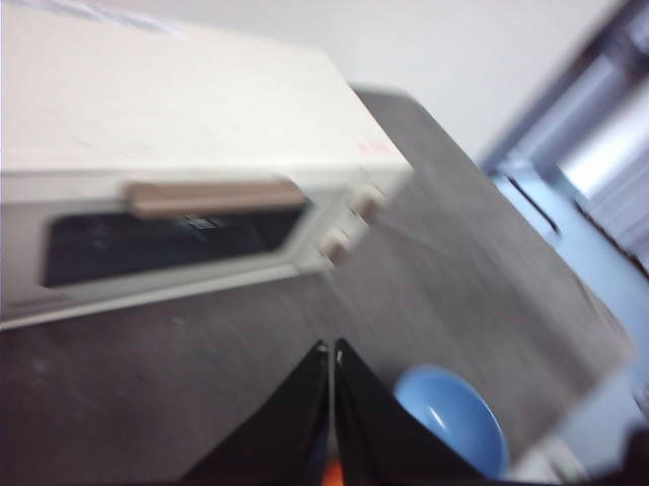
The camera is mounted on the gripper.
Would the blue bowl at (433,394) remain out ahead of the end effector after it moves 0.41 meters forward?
No
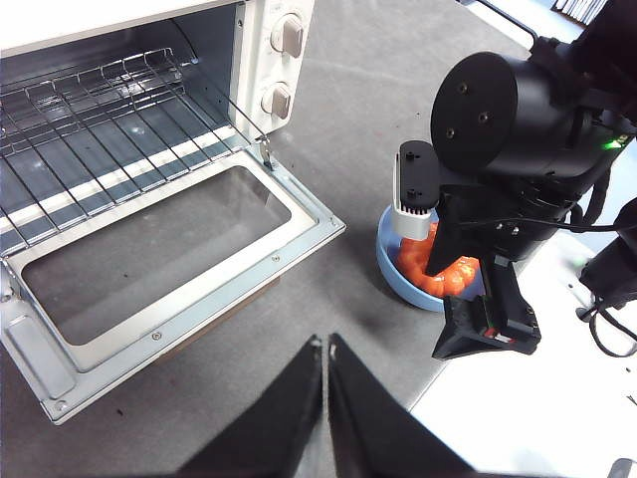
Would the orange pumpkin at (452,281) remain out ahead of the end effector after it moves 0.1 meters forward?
Yes
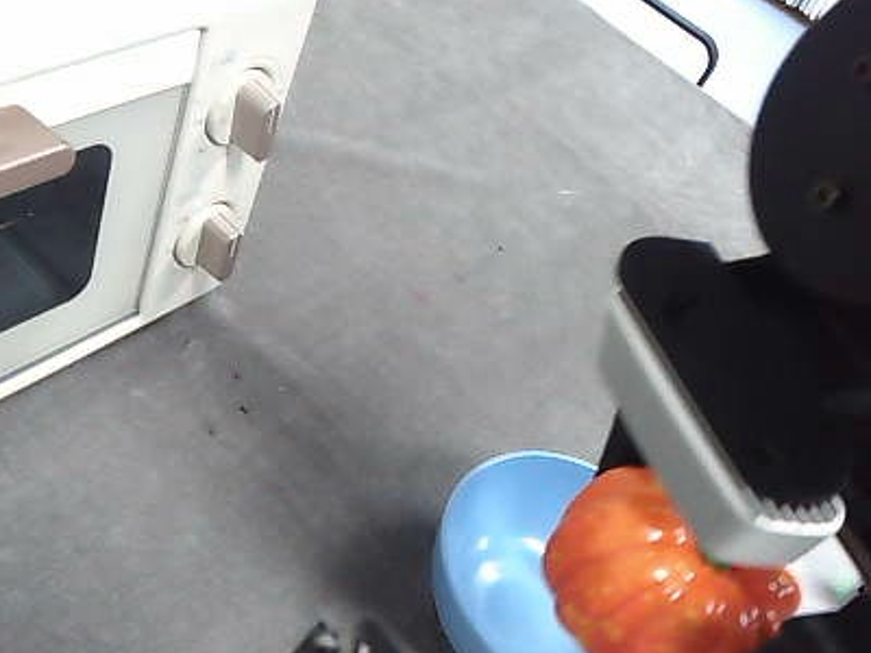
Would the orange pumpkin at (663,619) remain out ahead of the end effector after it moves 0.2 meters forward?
No
